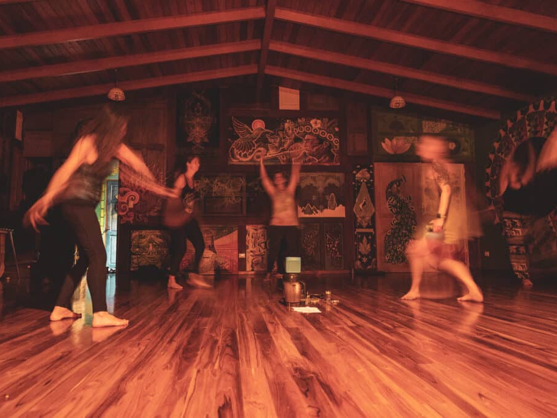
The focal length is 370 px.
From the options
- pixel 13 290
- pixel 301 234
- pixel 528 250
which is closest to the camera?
pixel 13 290

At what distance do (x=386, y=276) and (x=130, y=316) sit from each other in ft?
18.2

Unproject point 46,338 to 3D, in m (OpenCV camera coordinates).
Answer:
(-1.26, 0.71, 1.99)

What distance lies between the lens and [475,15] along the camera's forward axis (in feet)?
16.8

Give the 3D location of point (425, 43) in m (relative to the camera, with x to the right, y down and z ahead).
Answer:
(2.37, -2.68, 6.04)

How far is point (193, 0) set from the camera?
5.42 metres

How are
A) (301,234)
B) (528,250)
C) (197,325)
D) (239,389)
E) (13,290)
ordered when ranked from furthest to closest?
(301,234) → (528,250) → (13,290) → (197,325) → (239,389)

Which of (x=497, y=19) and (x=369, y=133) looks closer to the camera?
(x=497, y=19)

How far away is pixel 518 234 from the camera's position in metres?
5.27

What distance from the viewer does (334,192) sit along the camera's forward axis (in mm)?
8108

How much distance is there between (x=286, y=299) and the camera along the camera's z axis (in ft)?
10.5

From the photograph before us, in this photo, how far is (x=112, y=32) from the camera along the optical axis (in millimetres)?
5531

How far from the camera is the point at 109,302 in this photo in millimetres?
3492

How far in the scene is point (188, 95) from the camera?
316 inches

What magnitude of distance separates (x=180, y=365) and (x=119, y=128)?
1.54 meters

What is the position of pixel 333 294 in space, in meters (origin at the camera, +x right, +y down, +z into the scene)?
(0.62, 0.95, 4.18)

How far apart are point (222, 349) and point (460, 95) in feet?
25.1

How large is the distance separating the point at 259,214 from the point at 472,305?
5.08 meters

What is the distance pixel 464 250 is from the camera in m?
8.41

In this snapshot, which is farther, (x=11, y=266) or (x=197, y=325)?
(x=11, y=266)

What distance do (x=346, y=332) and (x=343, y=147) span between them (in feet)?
21.4

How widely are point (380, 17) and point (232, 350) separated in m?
5.69

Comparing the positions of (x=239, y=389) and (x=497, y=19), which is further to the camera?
(x=497, y=19)
